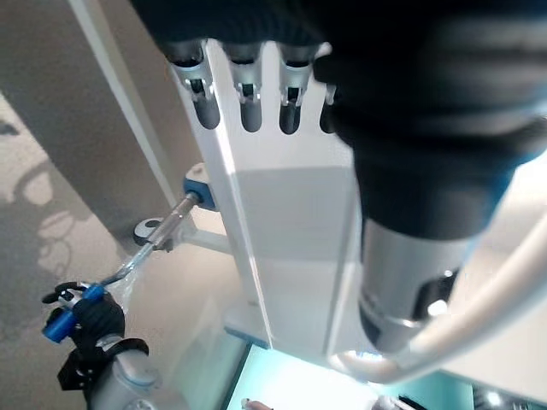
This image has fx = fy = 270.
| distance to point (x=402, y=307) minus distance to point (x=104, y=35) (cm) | -32.4 |
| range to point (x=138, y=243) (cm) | 70.2 |
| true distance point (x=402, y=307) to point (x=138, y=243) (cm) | 74.2 |
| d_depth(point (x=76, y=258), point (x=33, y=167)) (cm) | 11.6 |
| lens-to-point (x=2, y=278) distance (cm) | 49.8 |
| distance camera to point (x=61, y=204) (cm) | 54.7 |
